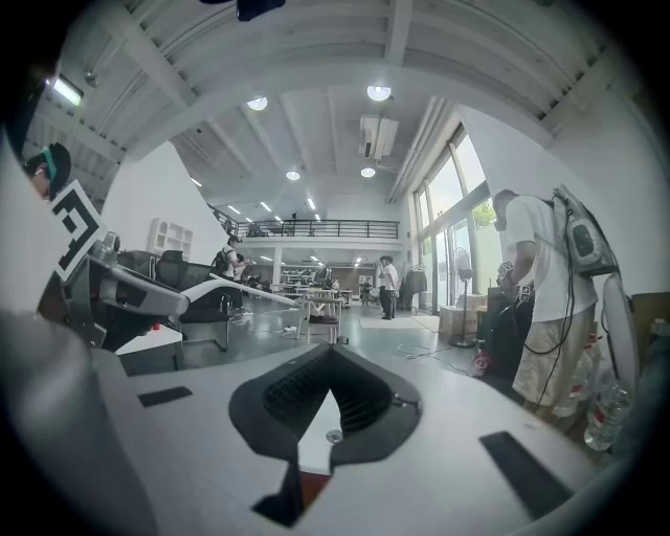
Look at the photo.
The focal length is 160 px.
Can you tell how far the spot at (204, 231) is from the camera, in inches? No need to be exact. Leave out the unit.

141

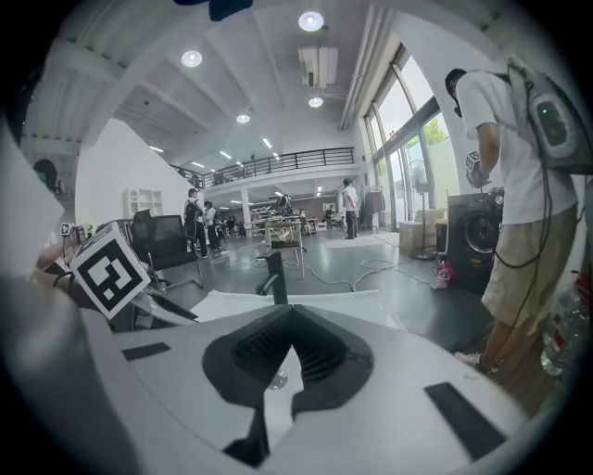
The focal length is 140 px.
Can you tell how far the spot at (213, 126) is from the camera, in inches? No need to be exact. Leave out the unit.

184

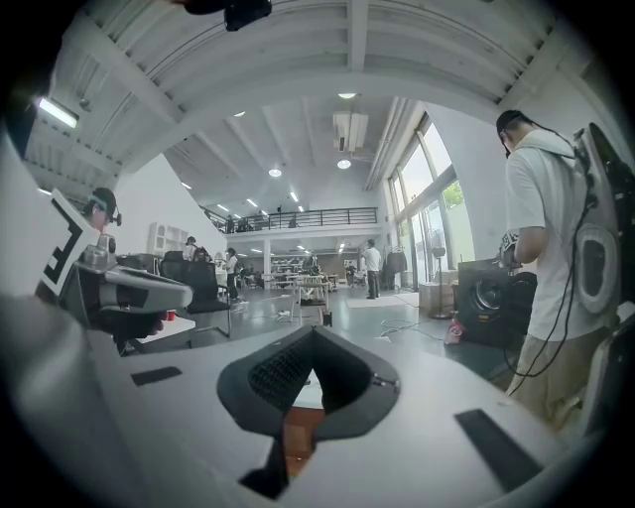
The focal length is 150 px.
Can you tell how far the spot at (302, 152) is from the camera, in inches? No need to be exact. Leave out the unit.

207

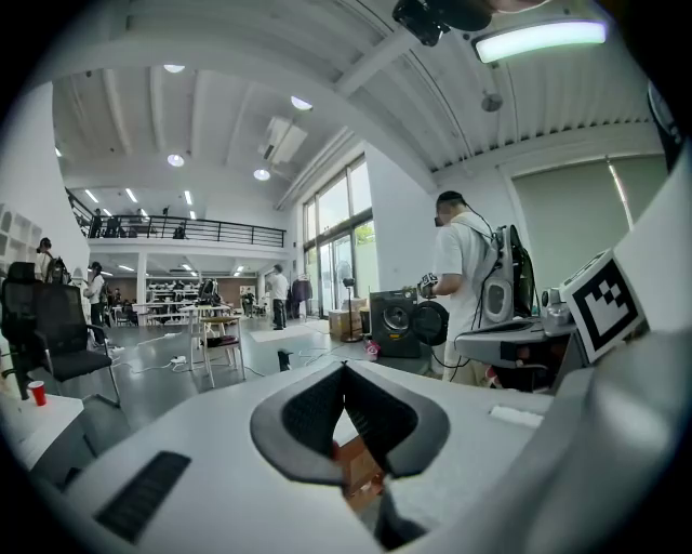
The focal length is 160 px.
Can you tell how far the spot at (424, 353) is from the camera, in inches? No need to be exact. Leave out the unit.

73

